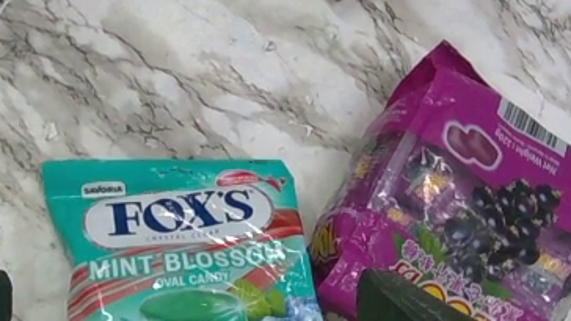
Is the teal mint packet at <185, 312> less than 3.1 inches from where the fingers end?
No

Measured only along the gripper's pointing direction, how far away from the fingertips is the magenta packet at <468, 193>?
5.0 inches.

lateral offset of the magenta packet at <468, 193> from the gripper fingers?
About 5.6 inches to the right.

